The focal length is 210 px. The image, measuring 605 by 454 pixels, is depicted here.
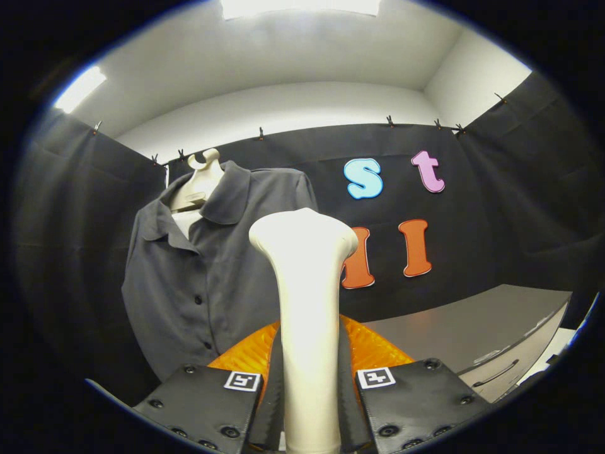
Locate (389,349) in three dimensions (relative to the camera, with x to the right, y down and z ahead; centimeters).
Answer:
(4.6, 7.5, 8.5)

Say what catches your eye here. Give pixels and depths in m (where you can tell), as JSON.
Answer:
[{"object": "shirt", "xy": [198, 271], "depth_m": 0.308}, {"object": "garment steamer", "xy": [305, 296], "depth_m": 0.117}, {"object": "grey worktop", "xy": [469, 328], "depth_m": 0.281}, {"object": "slim handle", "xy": [513, 363]}]

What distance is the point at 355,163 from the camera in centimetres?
105.4

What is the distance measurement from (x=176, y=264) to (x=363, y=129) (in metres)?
1.263

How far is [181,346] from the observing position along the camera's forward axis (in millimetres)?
258

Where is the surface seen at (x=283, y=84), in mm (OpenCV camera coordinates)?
(-219, -1683, 1631)

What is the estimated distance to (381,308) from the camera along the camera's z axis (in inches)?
35.66

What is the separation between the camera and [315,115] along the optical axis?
150.2 cm

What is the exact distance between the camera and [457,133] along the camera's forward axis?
3.337 feet

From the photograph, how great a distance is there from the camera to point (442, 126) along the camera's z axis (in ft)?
3.470

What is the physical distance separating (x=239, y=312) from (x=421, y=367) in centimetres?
27.9

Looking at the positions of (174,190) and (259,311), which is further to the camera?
(174,190)

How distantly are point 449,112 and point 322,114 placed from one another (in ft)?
4.282

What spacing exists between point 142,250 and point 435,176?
4.385ft

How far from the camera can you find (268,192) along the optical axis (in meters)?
0.348

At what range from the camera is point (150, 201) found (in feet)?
3.345

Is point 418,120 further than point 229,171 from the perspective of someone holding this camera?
Yes

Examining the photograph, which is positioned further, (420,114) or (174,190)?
(420,114)
